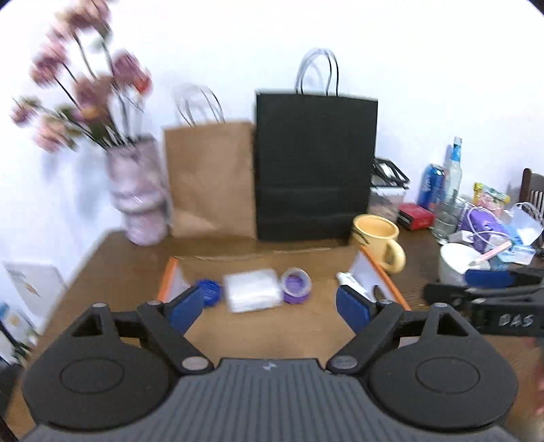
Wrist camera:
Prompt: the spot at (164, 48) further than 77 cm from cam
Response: No

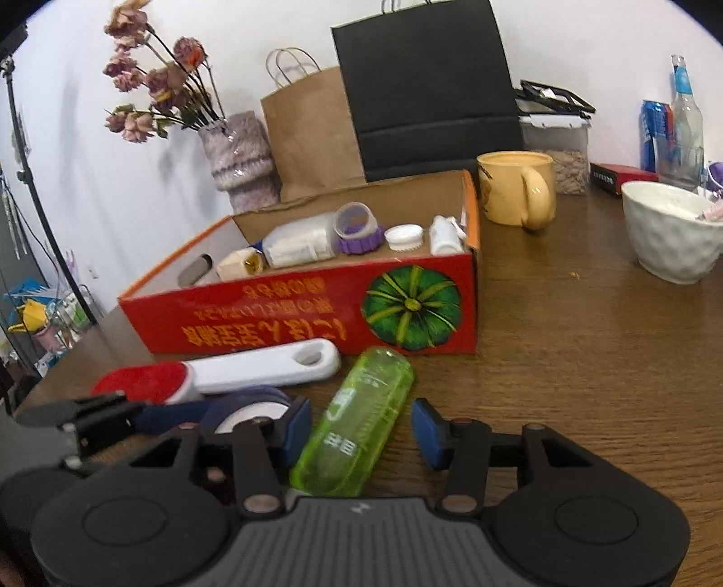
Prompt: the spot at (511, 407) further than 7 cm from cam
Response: Yes

